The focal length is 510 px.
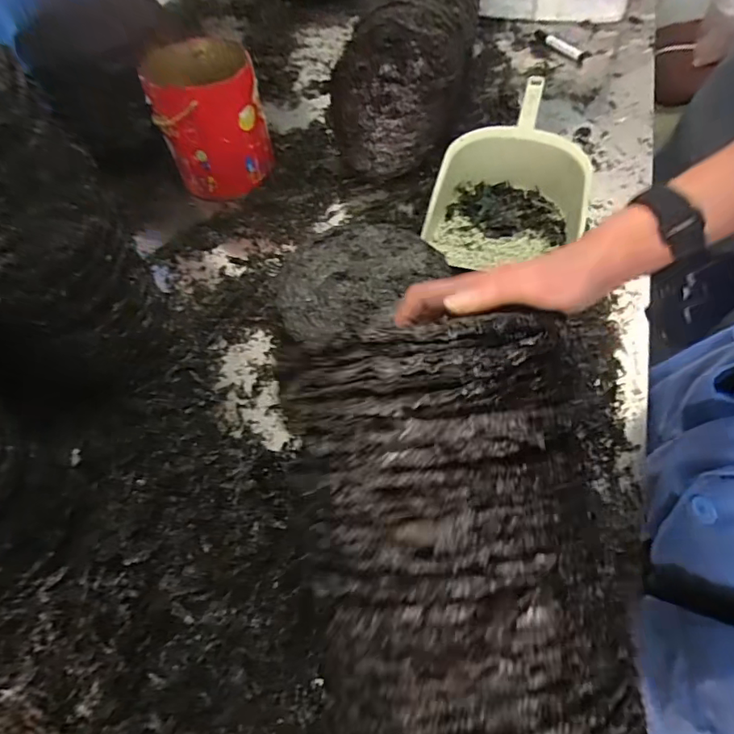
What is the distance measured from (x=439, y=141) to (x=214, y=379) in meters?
0.53

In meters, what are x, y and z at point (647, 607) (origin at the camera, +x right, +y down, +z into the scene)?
(0.270, 0.232, 0.489)

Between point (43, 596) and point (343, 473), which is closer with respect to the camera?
point (343, 473)

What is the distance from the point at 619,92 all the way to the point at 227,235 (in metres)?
0.77

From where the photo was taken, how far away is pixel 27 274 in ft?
1.60

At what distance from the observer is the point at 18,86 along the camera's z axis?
420 mm

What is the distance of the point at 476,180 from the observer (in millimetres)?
794

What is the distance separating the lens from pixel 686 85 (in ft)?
4.01

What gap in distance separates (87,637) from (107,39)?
2.671 feet

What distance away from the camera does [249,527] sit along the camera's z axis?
548 mm

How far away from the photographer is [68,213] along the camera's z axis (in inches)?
19.48

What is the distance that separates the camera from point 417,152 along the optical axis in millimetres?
823

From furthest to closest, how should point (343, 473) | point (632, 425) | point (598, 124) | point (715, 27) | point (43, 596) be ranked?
1. point (715, 27)
2. point (598, 124)
3. point (632, 425)
4. point (43, 596)
5. point (343, 473)

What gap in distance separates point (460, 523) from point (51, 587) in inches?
17.96

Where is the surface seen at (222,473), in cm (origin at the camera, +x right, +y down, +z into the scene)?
(-16.7, 12.3, 58.6)

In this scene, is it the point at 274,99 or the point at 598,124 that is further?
the point at 274,99

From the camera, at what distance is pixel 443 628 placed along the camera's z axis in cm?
26.9

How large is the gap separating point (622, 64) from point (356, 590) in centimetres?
112.5

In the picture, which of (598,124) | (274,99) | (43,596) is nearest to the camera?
(43,596)

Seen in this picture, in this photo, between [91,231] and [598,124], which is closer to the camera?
[91,231]

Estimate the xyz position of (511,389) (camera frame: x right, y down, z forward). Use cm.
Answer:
(7.9, 1.3, 27.8)

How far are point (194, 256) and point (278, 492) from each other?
0.43 metres

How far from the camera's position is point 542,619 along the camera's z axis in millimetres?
265
